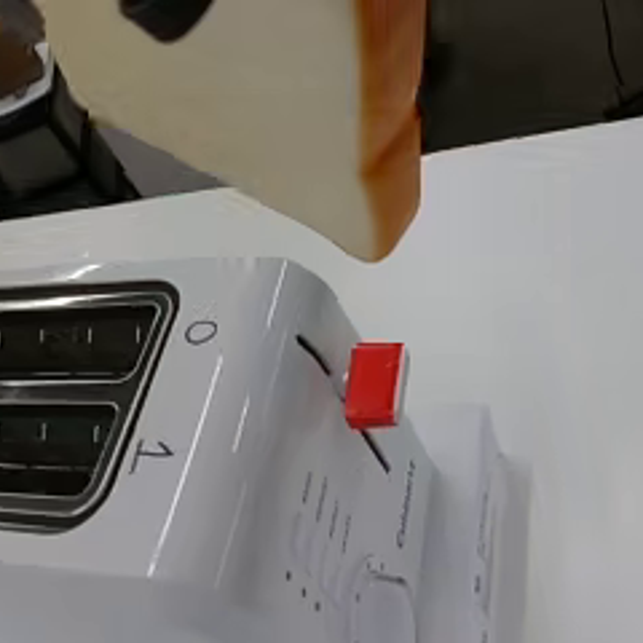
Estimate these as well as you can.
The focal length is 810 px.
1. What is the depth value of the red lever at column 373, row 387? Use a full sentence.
Relative to the camera, the red lever at column 373, row 387 sits at a depth of 30.8 centimeters.
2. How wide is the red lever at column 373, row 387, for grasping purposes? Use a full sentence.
The real width of the red lever at column 373, row 387 is roughly 2.1 centimeters.
